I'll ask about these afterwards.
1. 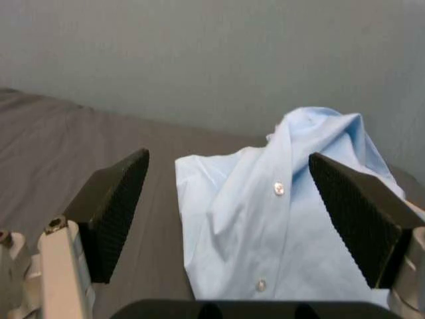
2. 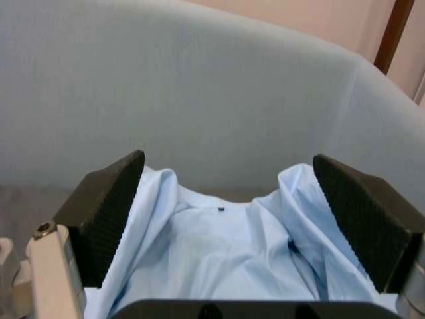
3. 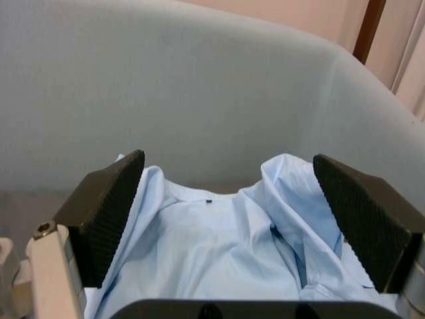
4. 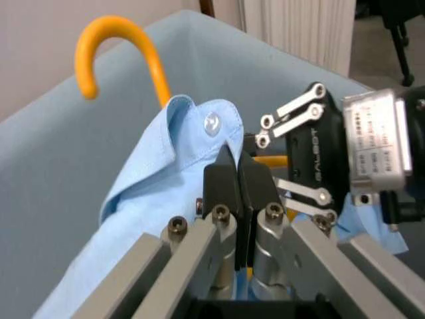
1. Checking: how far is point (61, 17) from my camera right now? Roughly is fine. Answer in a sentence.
Its depth is about 541 millimetres.
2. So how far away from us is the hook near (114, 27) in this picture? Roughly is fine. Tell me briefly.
Roughly 138 millimetres from the viewpoint.
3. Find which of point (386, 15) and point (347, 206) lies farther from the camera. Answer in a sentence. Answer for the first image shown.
Point (386, 15) is further.
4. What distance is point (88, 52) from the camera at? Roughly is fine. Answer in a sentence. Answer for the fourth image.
I'd say 128 millimetres.
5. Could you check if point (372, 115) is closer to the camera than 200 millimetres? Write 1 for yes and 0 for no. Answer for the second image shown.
0
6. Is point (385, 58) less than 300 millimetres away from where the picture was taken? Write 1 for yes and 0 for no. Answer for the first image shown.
0
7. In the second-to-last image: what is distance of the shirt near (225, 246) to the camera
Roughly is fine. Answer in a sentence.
I'd say 399 millimetres.
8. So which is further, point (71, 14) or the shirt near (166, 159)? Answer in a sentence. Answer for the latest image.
Point (71, 14) is farther.
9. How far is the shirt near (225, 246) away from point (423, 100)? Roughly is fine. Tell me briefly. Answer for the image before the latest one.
Roughly 1052 millimetres in a straight line.
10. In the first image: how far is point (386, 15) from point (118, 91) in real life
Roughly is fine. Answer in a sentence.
They're about 711 millimetres apart.
